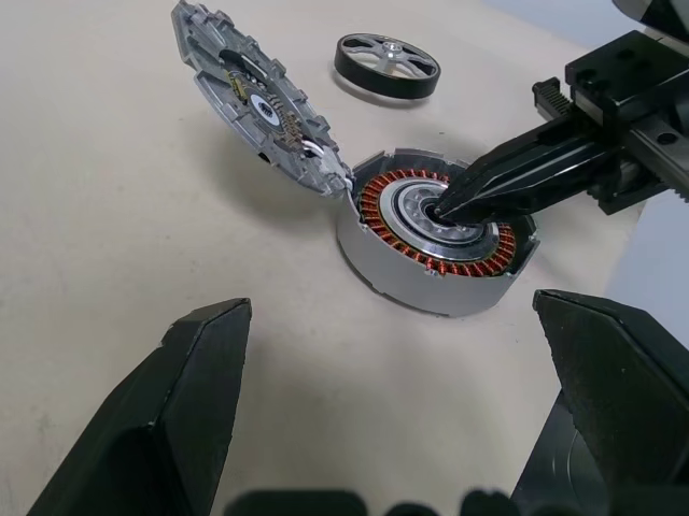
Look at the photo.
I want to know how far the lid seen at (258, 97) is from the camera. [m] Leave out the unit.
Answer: 0.171
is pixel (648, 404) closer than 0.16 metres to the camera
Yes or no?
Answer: Yes
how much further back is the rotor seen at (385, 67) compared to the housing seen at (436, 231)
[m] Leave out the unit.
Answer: 0.139
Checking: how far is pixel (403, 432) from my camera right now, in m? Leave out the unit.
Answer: 0.151
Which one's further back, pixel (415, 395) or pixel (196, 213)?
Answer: pixel (196, 213)
